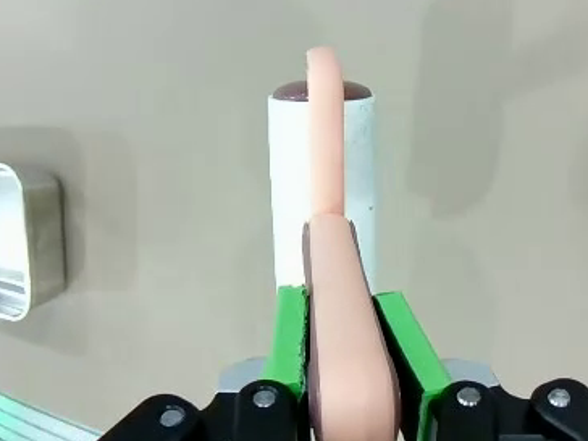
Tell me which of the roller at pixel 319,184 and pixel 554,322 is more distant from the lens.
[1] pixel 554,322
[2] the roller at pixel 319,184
1
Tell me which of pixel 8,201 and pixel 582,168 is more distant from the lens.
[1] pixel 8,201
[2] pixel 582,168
1
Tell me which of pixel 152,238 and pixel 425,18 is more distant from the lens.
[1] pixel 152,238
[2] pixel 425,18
1
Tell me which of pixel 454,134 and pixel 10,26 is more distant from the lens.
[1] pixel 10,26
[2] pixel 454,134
1
